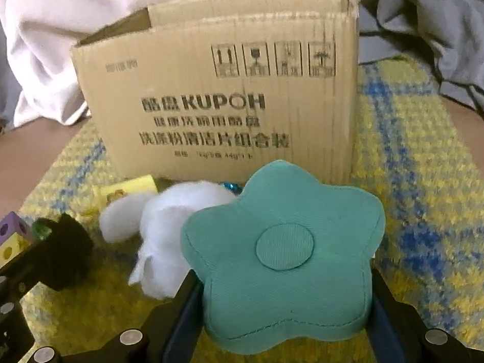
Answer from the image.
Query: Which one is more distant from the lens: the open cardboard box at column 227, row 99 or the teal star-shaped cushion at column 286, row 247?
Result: The open cardboard box
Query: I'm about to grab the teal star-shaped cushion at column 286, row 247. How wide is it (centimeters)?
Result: 6.7 centimeters
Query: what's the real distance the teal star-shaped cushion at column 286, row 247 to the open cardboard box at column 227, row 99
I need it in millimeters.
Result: 146 millimeters
